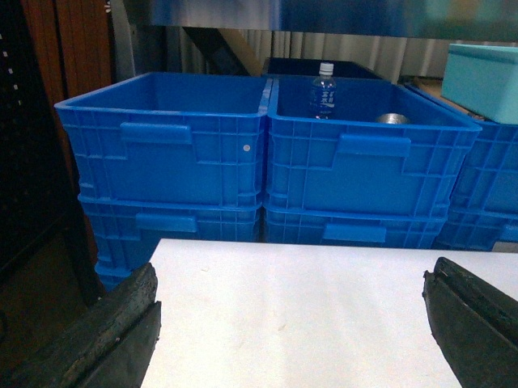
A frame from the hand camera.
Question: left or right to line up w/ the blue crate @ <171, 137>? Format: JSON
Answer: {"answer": "left"}

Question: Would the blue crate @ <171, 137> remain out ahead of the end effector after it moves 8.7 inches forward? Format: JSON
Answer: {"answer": true}

